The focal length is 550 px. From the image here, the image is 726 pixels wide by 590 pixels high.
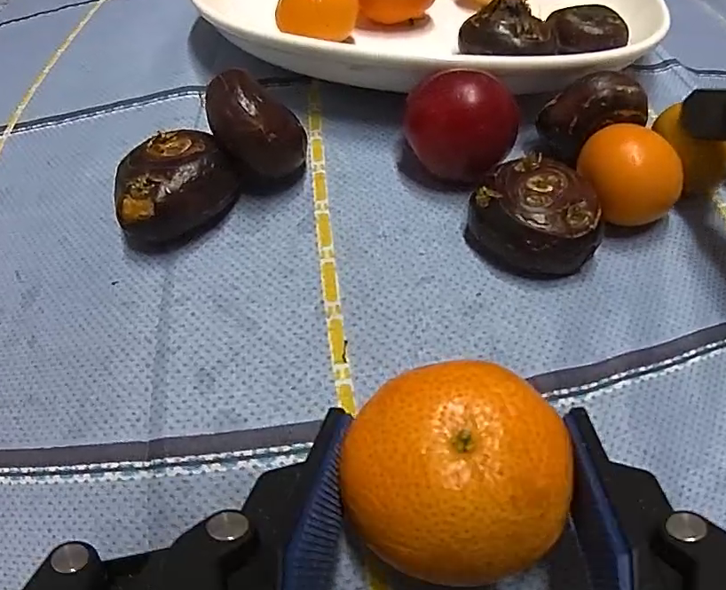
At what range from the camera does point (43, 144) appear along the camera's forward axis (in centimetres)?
21.3

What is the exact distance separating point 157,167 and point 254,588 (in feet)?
0.433

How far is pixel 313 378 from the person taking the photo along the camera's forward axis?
0.142 meters

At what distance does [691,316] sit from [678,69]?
0.588ft

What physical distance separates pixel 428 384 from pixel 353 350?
4.6 centimetres

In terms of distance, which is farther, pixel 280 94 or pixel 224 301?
pixel 280 94

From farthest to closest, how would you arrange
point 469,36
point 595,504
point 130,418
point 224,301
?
1. point 469,36
2. point 224,301
3. point 130,418
4. point 595,504

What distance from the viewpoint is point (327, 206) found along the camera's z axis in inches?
7.12

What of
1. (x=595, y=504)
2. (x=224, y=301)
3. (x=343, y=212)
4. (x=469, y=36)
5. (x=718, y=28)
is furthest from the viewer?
(x=718, y=28)

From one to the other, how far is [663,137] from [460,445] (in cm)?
15.3

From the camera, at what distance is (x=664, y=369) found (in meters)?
0.140

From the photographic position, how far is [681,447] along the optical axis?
124 mm

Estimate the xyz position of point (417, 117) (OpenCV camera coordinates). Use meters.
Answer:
(0.016, -0.057, 0.169)

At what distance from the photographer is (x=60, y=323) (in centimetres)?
15.5

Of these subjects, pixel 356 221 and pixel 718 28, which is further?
pixel 718 28

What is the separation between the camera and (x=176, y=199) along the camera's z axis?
15.8cm

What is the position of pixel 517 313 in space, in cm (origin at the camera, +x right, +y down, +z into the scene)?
(4.5, 0.5, 15.3)

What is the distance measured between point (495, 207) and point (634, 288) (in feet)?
0.173

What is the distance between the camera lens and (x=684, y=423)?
128mm

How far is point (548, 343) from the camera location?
0.147 metres

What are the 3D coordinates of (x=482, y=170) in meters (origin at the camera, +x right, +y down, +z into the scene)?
(0.039, -0.041, 0.173)

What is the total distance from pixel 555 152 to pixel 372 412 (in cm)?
14.1

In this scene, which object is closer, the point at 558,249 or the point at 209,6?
the point at 558,249
